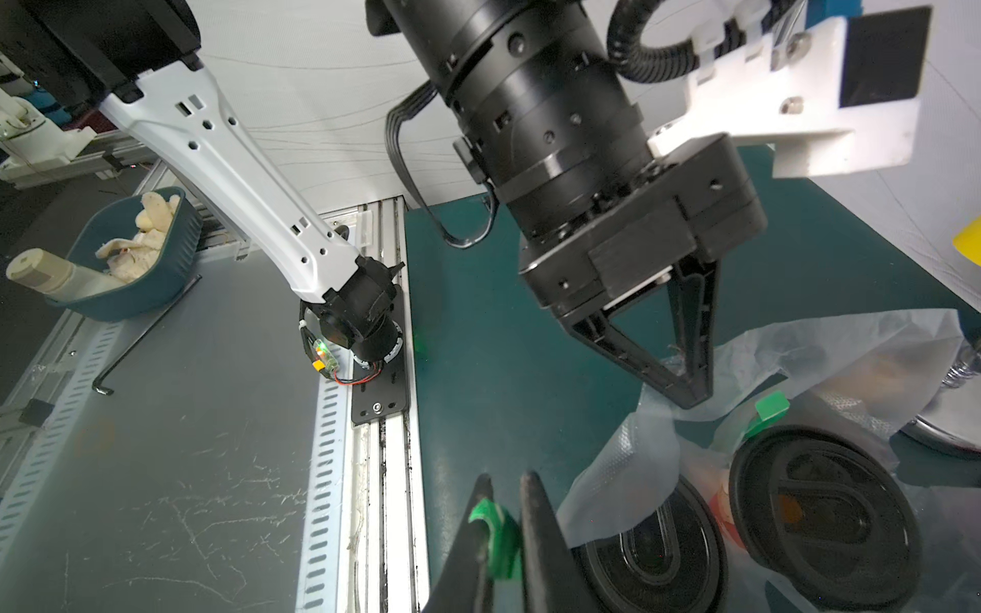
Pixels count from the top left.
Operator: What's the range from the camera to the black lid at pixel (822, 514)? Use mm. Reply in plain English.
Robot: Approximately 194 millimetres.
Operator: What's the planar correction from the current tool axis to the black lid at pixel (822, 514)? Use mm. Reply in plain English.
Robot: Go 182 millimetres right and 100 millimetres down.
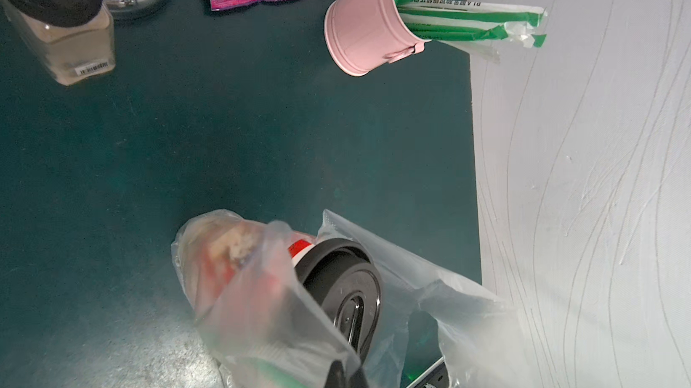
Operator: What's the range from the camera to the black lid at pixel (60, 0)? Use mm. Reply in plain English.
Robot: Approximately 141 millimetres.
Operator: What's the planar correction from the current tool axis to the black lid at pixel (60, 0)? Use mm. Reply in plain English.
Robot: Go 142 millimetres left and 117 millimetres up.
